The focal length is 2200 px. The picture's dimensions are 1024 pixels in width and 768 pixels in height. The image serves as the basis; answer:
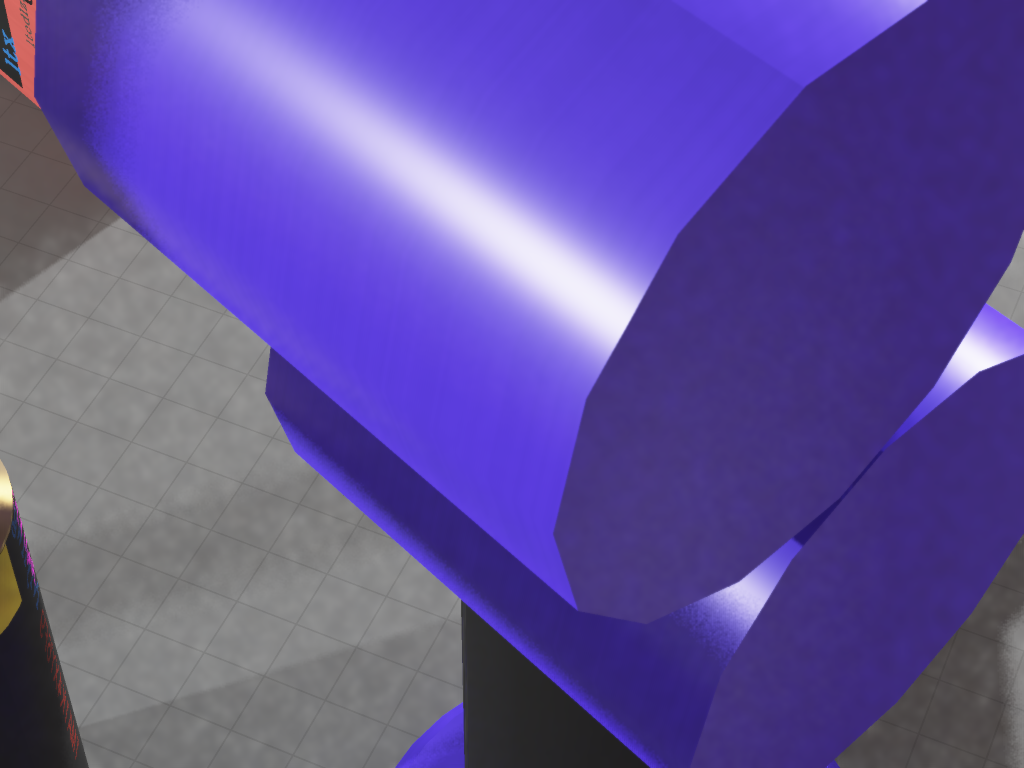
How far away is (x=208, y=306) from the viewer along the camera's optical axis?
0.626 metres

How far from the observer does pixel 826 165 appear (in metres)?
0.232

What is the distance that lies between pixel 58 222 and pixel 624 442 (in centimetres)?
43.9

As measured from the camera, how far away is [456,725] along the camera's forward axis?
0.496 meters

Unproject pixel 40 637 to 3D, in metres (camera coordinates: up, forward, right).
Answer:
(-0.051, 0.442, -0.094)

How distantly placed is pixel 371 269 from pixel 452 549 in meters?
0.101

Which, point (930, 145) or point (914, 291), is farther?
point (914, 291)

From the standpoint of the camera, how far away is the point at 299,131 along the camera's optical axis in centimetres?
24.5

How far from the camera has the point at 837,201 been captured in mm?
239

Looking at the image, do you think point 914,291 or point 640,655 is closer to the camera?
point 914,291

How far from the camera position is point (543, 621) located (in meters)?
0.325

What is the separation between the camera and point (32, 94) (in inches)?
26.61

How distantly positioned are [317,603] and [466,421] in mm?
327

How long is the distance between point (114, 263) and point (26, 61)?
0.076 m

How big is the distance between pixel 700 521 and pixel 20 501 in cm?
35.2

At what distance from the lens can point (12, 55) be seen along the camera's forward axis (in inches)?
26.43

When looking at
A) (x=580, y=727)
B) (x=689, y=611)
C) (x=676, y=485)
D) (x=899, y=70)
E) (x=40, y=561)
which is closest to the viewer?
(x=899, y=70)

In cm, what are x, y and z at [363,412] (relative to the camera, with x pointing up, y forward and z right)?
(-0.3, 26.5, -1.8)

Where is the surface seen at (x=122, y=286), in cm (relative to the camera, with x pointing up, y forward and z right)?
(2.8, 63.0, -11.1)

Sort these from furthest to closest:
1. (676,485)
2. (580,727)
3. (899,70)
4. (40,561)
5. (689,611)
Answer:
(40,561) → (580,727) → (689,611) → (676,485) → (899,70)

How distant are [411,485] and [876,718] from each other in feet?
0.298

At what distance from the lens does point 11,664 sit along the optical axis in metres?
0.430
